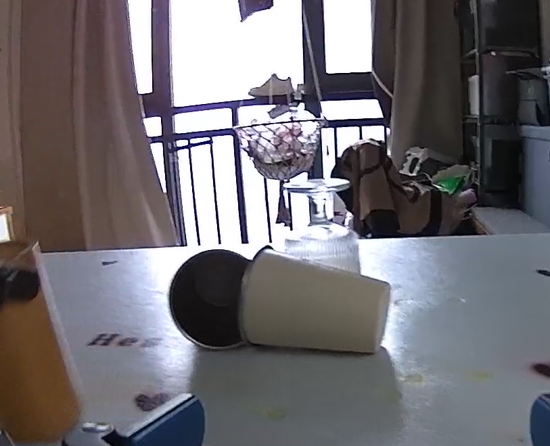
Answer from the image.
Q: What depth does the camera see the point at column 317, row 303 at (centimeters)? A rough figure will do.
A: 36
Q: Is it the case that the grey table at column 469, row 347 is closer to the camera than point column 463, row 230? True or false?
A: true
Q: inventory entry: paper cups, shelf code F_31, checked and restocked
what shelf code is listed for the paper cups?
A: F_31
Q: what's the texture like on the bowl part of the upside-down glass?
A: fine vertical ridges
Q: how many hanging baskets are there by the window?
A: there's one hanging basket.
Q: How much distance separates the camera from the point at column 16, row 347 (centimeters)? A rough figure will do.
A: 27
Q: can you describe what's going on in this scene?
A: two cups lie on their sides on a pale tabletop, with an upside-down stemmed glass just behind them. an orange-brown object stands at the left edge and blue gripper parts poke in at the bottom corners. in the background there's a bright window with a railing, brown curtains, a hanging basket and some clutter on the right.
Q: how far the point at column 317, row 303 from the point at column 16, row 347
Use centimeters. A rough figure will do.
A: 21
